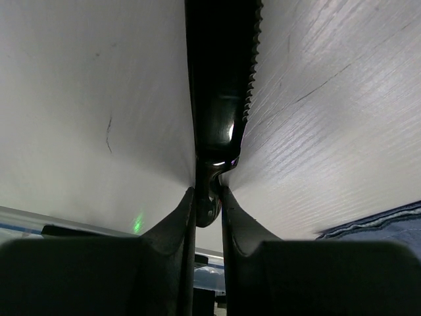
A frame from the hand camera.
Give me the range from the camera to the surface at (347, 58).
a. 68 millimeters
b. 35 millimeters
a. 68 millimeters
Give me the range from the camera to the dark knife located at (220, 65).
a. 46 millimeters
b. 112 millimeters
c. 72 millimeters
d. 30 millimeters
c. 72 millimeters
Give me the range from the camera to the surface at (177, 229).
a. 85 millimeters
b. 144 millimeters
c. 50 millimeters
a. 85 millimeters
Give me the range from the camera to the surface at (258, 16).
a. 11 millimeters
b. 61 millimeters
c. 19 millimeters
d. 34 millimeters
b. 61 millimeters
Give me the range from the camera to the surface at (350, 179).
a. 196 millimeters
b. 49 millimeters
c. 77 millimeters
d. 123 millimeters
d. 123 millimeters
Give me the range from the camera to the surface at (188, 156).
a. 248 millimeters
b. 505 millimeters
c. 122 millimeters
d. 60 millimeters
c. 122 millimeters
